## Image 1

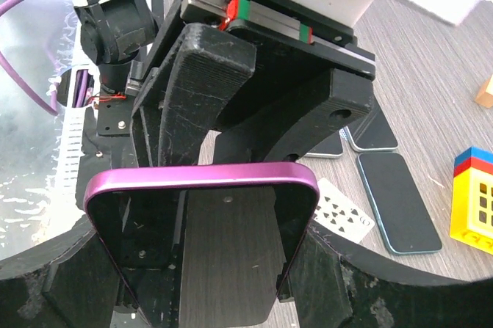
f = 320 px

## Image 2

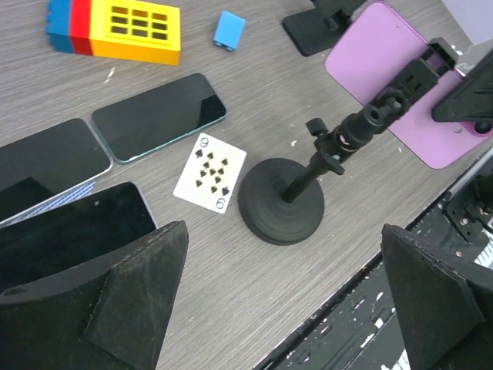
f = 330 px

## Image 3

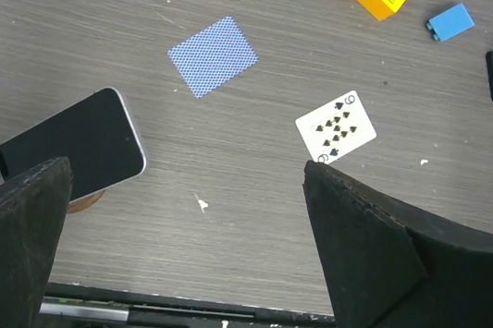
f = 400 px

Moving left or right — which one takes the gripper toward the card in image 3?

right

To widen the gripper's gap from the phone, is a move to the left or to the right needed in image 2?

right

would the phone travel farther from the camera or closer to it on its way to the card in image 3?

farther

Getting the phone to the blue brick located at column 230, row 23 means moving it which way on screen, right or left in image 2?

right

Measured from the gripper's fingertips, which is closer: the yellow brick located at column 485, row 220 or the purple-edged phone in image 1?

purple-edged phone

